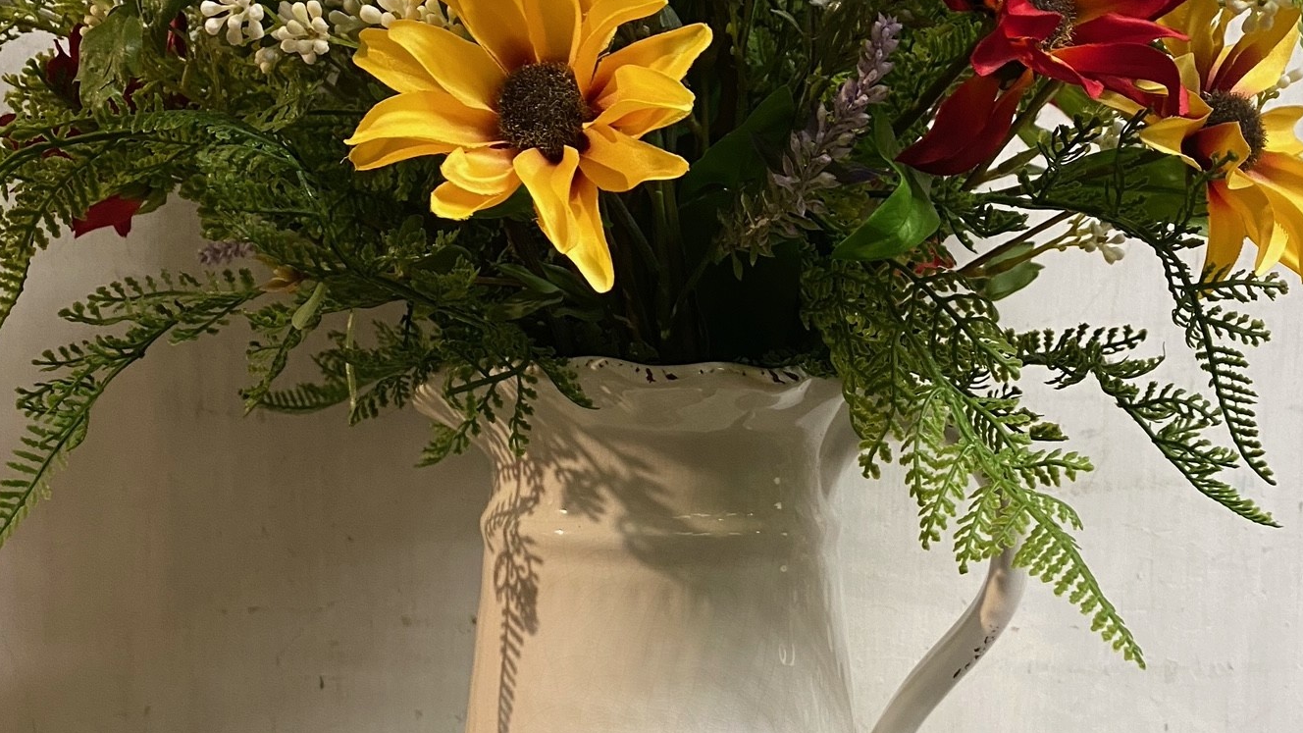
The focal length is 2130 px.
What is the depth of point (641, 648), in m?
0.742
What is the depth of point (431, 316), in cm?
70.6
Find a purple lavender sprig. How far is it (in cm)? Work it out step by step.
Location: (817, 150)
Edges: (745, 253), (899, 24)
Size in pixels = sqrt((899 - 745)**2 + (253 - 24)**2) = 276 px
True size ~ 8.1 cm
Distance from the camera = focal length * true size / size in pixels = 2130 * 8.1 / 276 = 62.5 cm
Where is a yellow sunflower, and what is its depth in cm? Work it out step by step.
Location: (527, 90)
Edges: (369, 31), (685, 162)
Size in pixels = sqrt((685 - 369)**2 + (162 - 31)**2) = 342 px
True size ~ 9.7 cm
Distance from the camera = focal length * true size / size in pixels = 2130 * 9.7 / 342 = 60.4 cm
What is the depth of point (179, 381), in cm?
103.8
